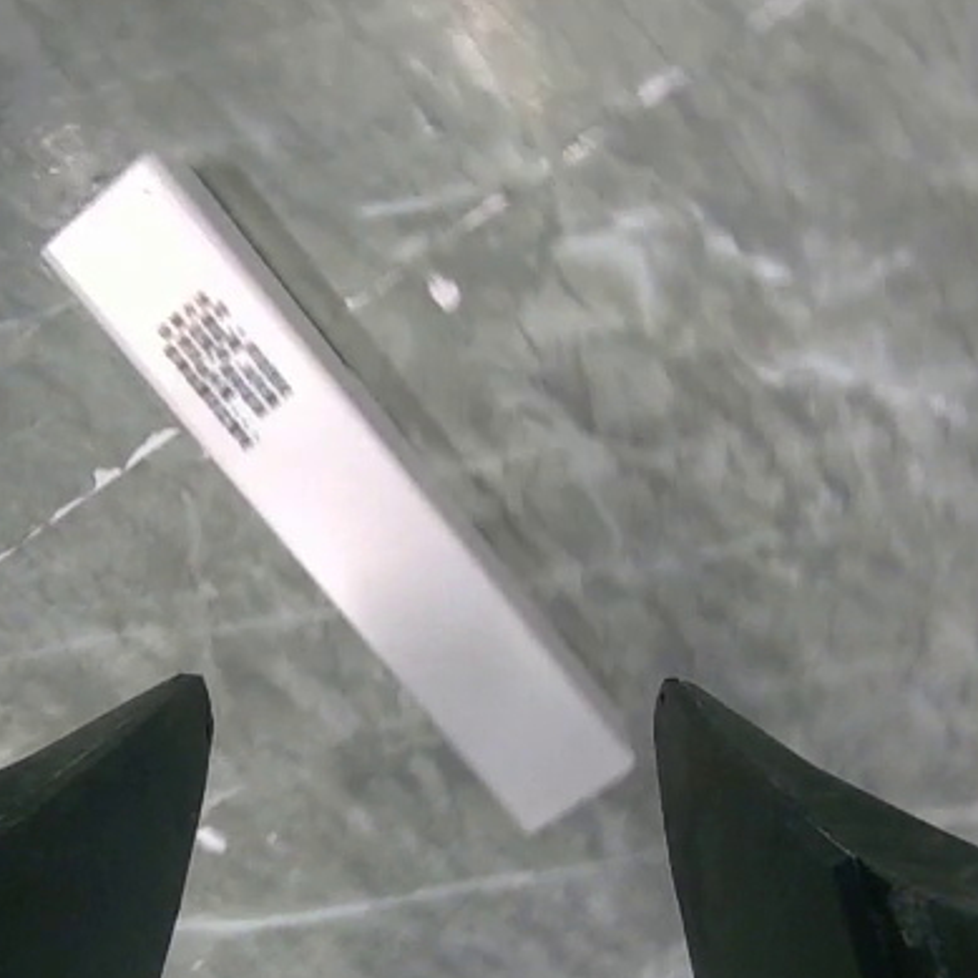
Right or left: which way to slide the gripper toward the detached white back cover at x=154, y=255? left
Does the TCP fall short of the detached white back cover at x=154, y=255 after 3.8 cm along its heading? yes
